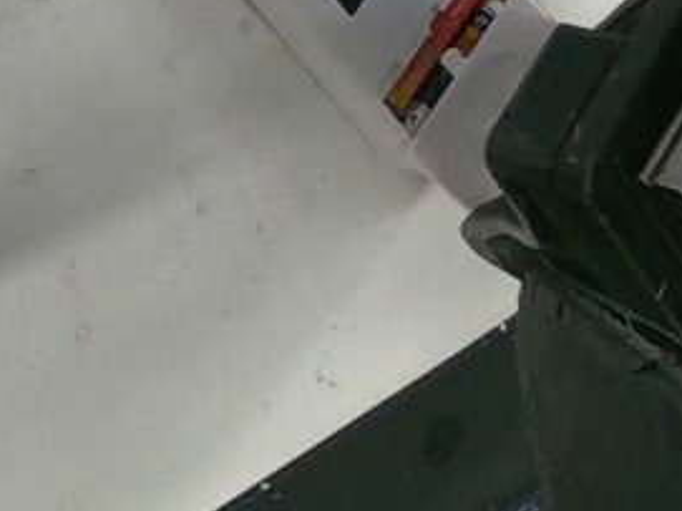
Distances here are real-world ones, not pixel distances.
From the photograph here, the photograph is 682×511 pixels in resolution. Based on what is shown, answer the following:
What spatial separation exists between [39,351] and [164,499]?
0.052 meters

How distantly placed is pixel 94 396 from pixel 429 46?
0.343 feet

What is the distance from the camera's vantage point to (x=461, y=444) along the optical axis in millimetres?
315

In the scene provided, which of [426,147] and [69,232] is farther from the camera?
[426,147]

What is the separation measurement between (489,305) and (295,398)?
0.228 ft

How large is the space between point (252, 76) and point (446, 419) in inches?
4.78

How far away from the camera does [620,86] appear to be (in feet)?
0.444

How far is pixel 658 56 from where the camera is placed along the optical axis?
5.30 inches

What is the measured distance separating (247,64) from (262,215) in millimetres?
35

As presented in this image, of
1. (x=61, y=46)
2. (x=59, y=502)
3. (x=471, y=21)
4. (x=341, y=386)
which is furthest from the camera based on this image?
(x=341, y=386)

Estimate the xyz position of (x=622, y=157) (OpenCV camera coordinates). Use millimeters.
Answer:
(34, -12, 135)

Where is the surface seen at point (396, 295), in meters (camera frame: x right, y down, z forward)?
(0.013, 0.010, 0.281)

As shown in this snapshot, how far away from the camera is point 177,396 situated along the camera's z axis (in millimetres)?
241

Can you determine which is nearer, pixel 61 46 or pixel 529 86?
pixel 529 86

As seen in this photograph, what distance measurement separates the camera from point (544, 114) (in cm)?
14.0

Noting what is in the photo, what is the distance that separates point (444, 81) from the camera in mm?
247

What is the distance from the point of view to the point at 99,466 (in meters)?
0.232

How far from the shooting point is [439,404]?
0.995ft

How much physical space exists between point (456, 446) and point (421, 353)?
0.036 m

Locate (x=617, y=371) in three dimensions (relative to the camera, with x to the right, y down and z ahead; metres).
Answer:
(0.027, 0.011, 0.114)

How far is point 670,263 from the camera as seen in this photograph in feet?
0.493

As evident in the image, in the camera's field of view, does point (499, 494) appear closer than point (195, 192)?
No

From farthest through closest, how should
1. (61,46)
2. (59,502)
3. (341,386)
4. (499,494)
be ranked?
(499,494)
(341,386)
(59,502)
(61,46)
